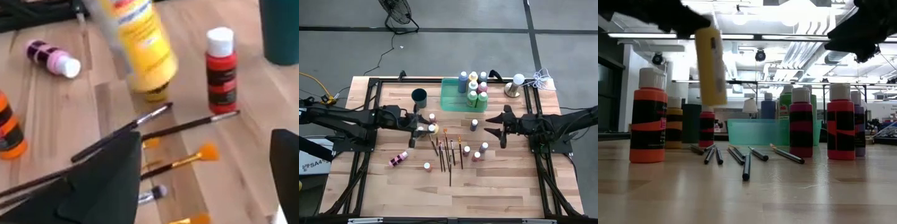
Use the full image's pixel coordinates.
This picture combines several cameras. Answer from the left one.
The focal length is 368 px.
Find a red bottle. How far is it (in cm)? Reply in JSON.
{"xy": [221, 72], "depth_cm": 39.0}
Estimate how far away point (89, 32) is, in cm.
61.8
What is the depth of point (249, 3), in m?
0.65
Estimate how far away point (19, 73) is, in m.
0.54
